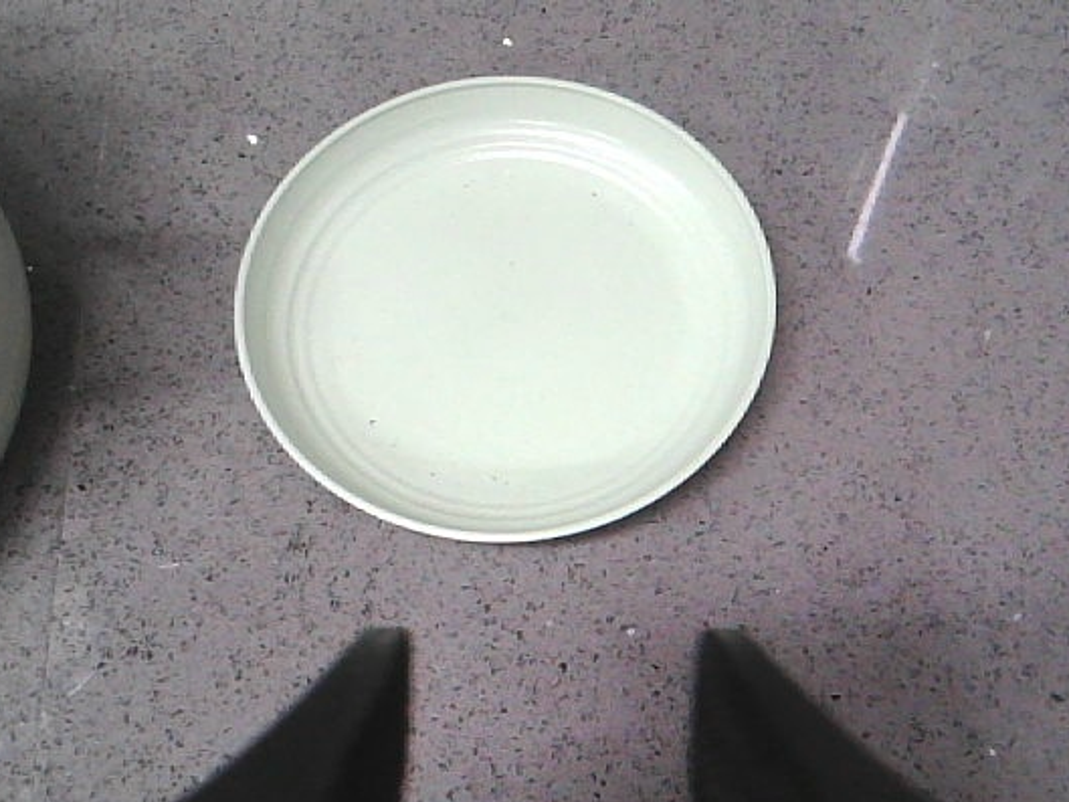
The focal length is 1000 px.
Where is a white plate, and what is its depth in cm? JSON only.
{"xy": [506, 297], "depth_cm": 38.9}
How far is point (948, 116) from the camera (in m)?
0.436
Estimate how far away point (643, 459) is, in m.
0.355
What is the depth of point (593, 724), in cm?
33.4
